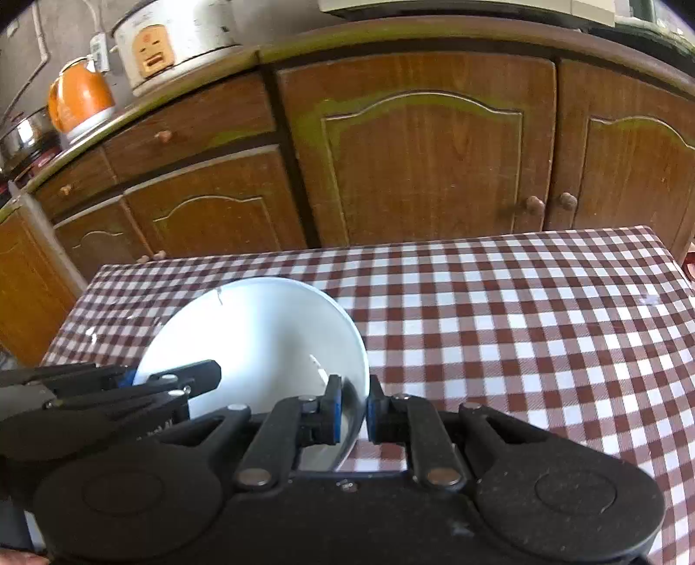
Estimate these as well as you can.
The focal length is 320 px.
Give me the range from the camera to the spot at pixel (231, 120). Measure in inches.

15.8 in

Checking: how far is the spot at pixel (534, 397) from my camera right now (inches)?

8.0 in

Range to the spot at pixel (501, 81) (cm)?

29.5 cm

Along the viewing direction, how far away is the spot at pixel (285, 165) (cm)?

45.6 cm

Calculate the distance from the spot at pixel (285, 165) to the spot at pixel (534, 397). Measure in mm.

444 mm

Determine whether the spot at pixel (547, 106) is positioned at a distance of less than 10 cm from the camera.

nope

